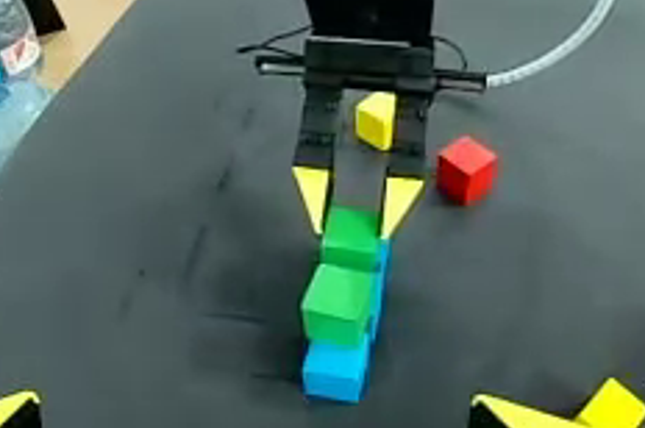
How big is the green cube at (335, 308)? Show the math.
True size: about 3.9 cm
Edge pixels: (330, 342), (343, 268)
Size in pixels = sqrt((343 - 330)^2 + (342 - 268)^2) = 75 px
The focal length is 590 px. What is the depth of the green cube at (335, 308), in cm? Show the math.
Distance = focal length * true size / size in pixels = 590 * 3.9 / 75 = 30.7 cm
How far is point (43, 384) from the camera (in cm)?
34.4
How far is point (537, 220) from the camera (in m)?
0.376
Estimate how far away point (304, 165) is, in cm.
32.6
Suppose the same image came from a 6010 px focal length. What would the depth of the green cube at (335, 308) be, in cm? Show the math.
Distance = focal length * true size / size in pixels = 6010 * 3.9 / 75 = 312.5 cm
